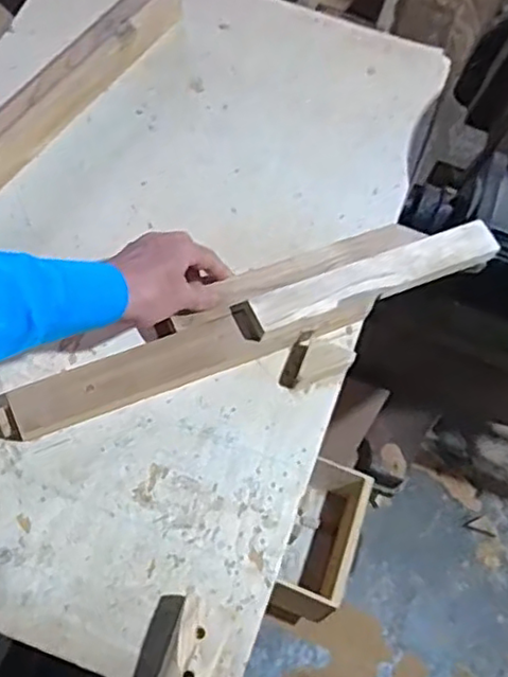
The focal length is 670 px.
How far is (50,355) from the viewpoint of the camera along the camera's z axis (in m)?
0.635

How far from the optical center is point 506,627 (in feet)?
4.804

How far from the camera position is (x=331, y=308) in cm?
67.2

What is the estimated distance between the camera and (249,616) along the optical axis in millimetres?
562

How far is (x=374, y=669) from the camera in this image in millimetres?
1384

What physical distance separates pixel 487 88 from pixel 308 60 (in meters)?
0.321

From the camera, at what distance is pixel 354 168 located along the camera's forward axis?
793 millimetres

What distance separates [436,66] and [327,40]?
13.3cm

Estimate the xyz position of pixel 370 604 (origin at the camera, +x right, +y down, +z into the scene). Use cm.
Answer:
(25.4, 58.8, 145.7)

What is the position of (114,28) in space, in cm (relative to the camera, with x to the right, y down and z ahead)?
(-15.8, -34.0, 77.1)

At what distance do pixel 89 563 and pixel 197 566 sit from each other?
0.096m

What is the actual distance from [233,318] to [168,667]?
32.7 cm

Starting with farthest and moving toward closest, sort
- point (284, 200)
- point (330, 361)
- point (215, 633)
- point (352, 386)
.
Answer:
1. point (352, 386)
2. point (284, 200)
3. point (330, 361)
4. point (215, 633)

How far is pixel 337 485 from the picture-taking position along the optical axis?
147.0cm

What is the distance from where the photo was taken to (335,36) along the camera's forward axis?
2.883ft

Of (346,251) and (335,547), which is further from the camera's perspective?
(335,547)

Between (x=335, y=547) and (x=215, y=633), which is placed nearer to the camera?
(x=215, y=633)

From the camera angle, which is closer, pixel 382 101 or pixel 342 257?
pixel 342 257

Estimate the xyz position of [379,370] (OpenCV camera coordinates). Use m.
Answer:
(0.222, 0.063, 1.254)

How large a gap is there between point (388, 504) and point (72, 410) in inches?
44.09

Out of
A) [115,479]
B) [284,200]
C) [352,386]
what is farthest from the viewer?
[352,386]

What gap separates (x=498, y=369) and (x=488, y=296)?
0.269 metres

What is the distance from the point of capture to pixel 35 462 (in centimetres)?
58.7
